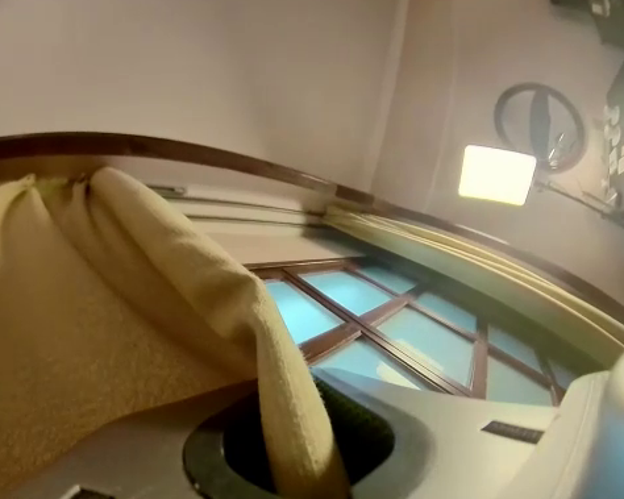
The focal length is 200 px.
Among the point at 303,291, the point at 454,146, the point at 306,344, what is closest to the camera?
the point at 306,344

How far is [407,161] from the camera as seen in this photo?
6.093 ft

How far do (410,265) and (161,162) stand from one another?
102.7 centimetres

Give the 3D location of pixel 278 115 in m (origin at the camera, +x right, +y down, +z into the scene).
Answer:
(-0.220, -0.918, 1.221)

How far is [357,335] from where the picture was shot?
357mm

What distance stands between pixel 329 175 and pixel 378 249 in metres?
1.026

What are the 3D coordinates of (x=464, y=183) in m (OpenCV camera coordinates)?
(0.840, -0.382, 0.940)

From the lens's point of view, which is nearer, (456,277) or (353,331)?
(353,331)

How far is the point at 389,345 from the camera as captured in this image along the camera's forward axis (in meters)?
0.342

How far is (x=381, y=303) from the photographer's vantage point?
0.517 m

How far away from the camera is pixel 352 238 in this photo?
3.678ft

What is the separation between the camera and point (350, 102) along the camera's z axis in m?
1.578

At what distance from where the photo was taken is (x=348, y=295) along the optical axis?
51.9cm

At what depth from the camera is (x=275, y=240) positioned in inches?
34.99

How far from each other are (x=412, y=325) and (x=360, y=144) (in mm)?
1884

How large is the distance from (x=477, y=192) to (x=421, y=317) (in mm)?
906

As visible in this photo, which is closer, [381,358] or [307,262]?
[381,358]

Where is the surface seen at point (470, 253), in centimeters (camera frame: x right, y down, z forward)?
(67.6, 0.3, 72.2)

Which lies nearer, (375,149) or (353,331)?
(353,331)

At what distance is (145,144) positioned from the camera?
41.6cm

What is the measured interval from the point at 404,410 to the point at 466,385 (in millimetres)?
371

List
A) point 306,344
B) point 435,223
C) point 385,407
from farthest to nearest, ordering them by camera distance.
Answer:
point 435,223
point 306,344
point 385,407

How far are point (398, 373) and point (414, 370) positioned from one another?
0.037 m
